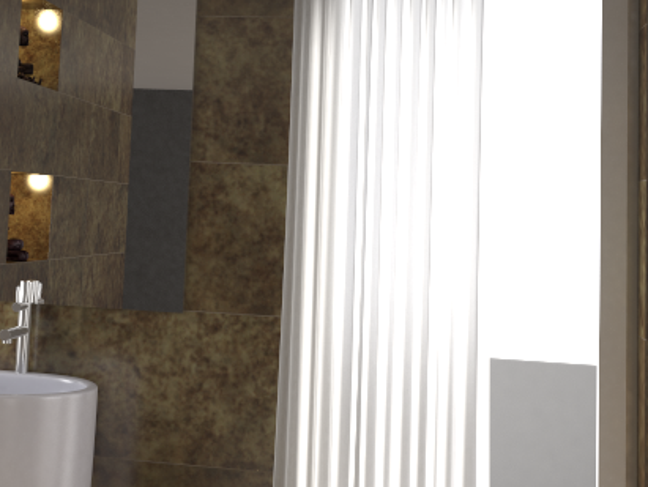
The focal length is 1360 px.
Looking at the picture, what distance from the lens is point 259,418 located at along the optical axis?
3.30 meters

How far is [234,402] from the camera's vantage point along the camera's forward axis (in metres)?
3.30

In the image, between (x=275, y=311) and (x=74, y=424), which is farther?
(x=275, y=311)

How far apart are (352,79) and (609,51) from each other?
62 cm

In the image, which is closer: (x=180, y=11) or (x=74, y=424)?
(x=74, y=424)

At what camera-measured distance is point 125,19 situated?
330 cm

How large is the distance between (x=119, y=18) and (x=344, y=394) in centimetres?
105

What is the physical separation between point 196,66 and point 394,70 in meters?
0.48

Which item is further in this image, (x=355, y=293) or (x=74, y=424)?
(x=355, y=293)

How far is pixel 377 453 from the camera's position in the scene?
10.7ft

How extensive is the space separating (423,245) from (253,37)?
25.1 inches

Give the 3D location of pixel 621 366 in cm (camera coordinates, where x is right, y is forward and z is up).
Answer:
(68, 333, -27)

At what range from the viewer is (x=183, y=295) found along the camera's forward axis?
3.30 m

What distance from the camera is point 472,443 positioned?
10.5 ft

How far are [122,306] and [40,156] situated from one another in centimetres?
42

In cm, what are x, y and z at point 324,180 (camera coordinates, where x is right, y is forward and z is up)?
(0, 327, 15)

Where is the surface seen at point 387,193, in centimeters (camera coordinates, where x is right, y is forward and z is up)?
(15, 326, 12)

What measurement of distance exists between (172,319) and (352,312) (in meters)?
0.43

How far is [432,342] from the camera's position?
326 centimetres

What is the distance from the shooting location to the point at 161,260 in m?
3.30

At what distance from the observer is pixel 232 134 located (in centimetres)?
329
